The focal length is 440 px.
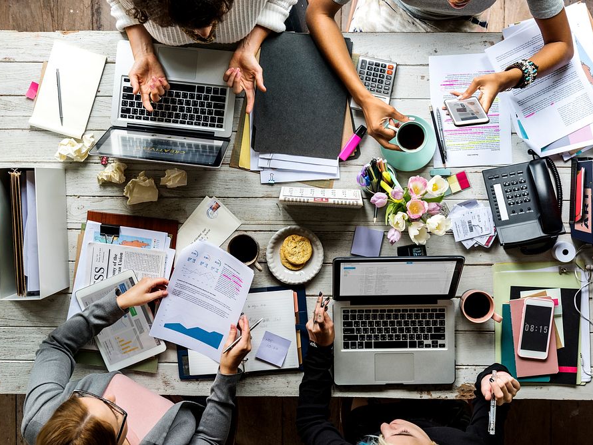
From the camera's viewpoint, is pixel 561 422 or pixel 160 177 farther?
pixel 561 422

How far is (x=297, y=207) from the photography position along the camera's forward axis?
1.43 meters

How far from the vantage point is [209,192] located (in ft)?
4.74

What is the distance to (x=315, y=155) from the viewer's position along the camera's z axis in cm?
142

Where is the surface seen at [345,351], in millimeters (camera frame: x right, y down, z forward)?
(156, 408, 1391)

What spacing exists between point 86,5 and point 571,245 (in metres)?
2.22

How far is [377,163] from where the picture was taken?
136 cm

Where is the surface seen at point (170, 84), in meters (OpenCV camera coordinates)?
(-0.40, -0.44, 1.42)

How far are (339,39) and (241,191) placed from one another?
1.89 ft

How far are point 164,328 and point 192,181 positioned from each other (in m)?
0.48

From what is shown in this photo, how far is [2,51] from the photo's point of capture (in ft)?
4.75

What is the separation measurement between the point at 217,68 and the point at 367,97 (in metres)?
0.49

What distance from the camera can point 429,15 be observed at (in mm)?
1515

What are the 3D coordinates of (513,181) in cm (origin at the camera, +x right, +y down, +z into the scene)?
(68, -13, 137)

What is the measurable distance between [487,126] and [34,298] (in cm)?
147

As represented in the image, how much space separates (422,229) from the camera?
1.32 meters

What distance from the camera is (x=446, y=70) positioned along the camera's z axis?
143 cm

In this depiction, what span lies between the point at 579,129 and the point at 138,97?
1.40 metres

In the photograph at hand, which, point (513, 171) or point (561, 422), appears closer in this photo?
point (513, 171)

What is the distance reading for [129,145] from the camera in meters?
1.39
